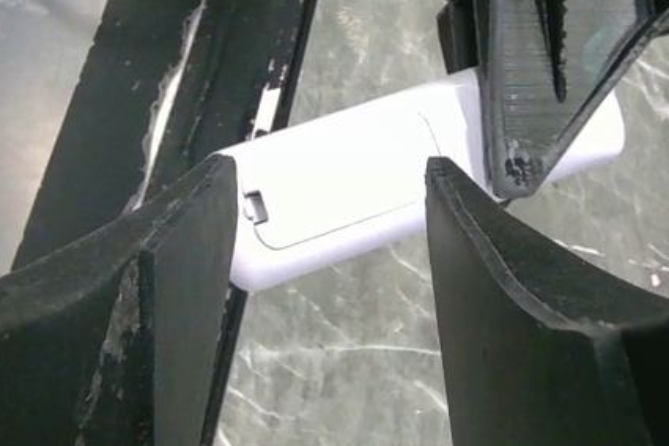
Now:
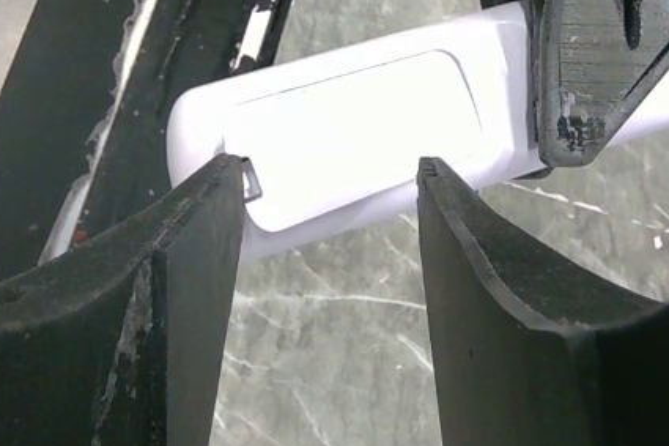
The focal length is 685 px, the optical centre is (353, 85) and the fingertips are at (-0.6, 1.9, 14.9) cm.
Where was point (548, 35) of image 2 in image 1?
[493, 95]
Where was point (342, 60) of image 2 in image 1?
[334, 121]
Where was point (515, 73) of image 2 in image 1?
[472, 125]
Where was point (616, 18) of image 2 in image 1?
[546, 78]
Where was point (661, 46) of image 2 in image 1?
[584, 98]
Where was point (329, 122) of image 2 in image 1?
[334, 168]
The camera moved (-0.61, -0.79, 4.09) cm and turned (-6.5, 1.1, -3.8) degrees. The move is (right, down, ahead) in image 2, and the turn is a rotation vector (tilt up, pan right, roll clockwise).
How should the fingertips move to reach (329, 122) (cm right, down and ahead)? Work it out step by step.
Same point in image 1: (334, 168)
Lens distortion: small
With the camera's turn undone = (334, 168) rotated by (6.5, -1.1, 3.8) degrees = (318, 88)
Shift in y = 88 - 122 = -34 px
Pixels from centre = 88 - 85 = 3 px
Depth = (focal length * move down - pixels from centre * move ahead) / shift = (685 * (-0.79) - 3 * 4.09) / (-34) = (-541.15 - 12.27) / (-34) = -553.42 / (-34) = 16.3 cm
Right of the camera = (x - centre x) * depth / focal length = (329 - 353) * 16.3 / 685 = -0.6 cm
Down from the camera = (y - centre y) * depth / focal length = (122 - 85) * 16.3 / 685 = 0.9 cm
From the fingertips = (right, down, depth) - fingertips = (-0.6, 0.9, 16.3) - (-0.6, 1.9, 14.9) = (0.0, -1.0, 1.4) cm
Between the fingers? no
